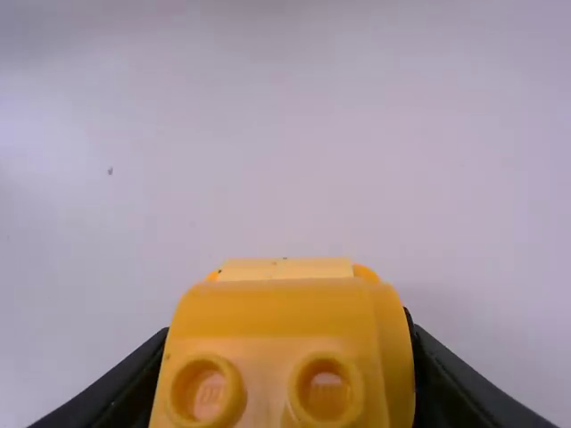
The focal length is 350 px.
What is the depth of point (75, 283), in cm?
13.1
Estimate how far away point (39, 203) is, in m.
0.156
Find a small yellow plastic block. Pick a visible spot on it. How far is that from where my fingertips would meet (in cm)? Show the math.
Where the fingertips would meet: pixel (289, 346), depth: about 9.5 cm
Small yellow plastic block: pixel (284, 342), depth: about 6.5 cm
Forward = object depth - fingertip depth = 6.5 - 9.5 = -3.0 cm
Right of the fingertips: about -0.1 cm
Down from the fingertips: about -1.2 cm
Total distance = sqrt(forward^2 + right^2 + down^2) = sqrt((-3.0)^2 + (-0.1)^2 + (-1.2)^2) = 3.2 cm
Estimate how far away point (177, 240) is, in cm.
13.7
